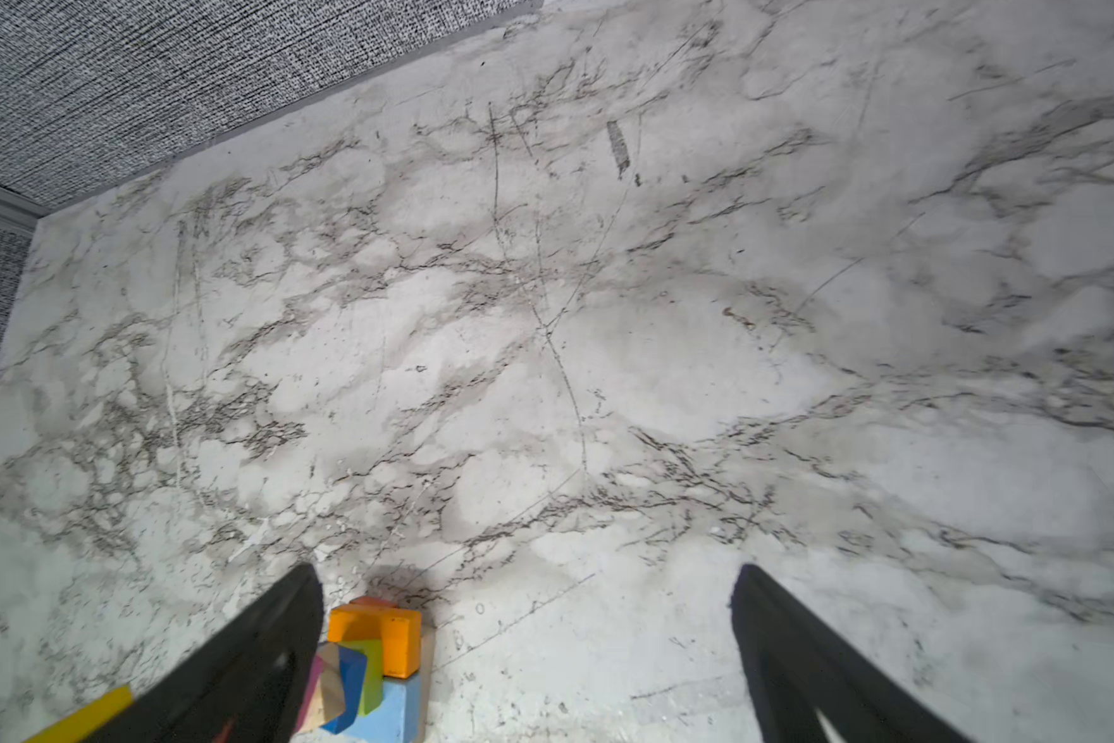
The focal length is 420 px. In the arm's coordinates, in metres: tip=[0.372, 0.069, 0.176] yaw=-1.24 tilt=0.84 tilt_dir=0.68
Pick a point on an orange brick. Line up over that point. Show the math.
Orange brick: at (358, 623)
Going straight down, the gripper lands at: (625, 530)
Offset right in the picture: about -0.158 m
Offset up in the picture: about -0.049 m
Picture right, in the arm's axes = (cos(yaw), sin(yaw)) = (cos(-1.24), sin(-1.24)) = (0.325, -0.946)
Picture up, in the arm's axes = (-sin(yaw), cos(yaw)) = (0.946, 0.325)
Move = offset right * picture right + offset up * picture up = -0.158 * (0.325, -0.946) + (-0.049) * (0.946, 0.325) = (-0.098, 0.134) m
Goal = tip + move = (0.372, 0.069) + (-0.098, 0.134) = (0.274, 0.203) m
Distance to move = sqrt((-0.098)^2 + 0.134^2) = 0.166 m
Lined up to begin with (within 0.02 m)? 0.166 >= 0.02, so no
